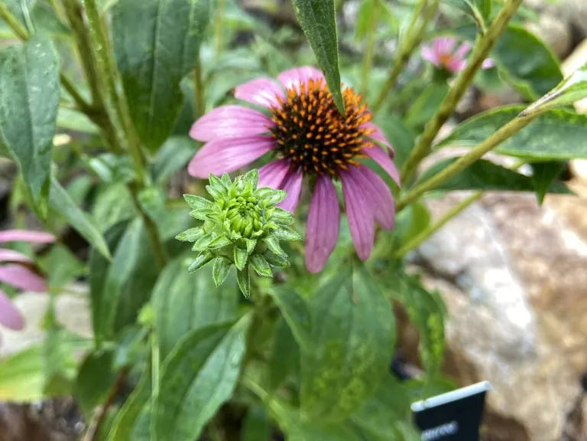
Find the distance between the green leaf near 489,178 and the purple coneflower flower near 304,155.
7.3 cm

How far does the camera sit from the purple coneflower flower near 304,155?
27.1 cm

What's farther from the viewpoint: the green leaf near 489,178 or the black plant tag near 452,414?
the black plant tag

